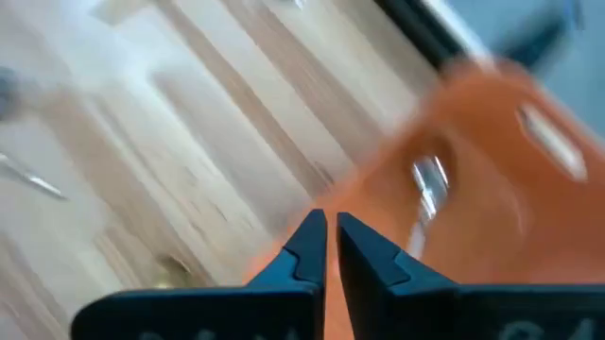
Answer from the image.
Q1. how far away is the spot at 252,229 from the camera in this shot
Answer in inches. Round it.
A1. about 10 in

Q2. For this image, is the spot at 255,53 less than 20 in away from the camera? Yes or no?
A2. yes

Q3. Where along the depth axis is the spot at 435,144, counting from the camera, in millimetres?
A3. about 242 mm

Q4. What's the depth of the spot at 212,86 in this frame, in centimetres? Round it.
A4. about 25 cm

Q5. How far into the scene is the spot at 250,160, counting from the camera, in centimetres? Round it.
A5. about 25 cm

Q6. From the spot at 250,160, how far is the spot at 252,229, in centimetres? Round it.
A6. about 6 cm

